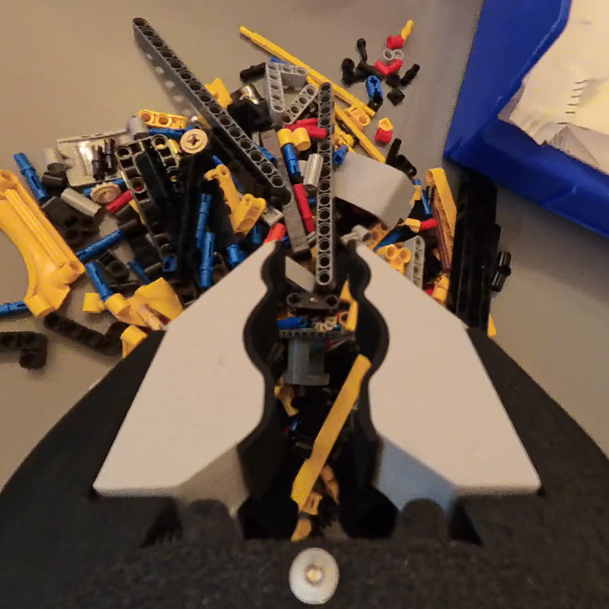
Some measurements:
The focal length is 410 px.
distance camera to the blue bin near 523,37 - 17.6cm
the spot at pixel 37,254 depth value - 18.3cm
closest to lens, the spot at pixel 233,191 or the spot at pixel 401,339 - The spot at pixel 401,339
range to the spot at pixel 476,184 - 23.6cm
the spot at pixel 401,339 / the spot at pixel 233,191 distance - 12.4cm
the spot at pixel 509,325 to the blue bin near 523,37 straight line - 14.9cm
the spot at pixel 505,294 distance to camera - 24.4cm
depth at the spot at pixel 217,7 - 22.6cm
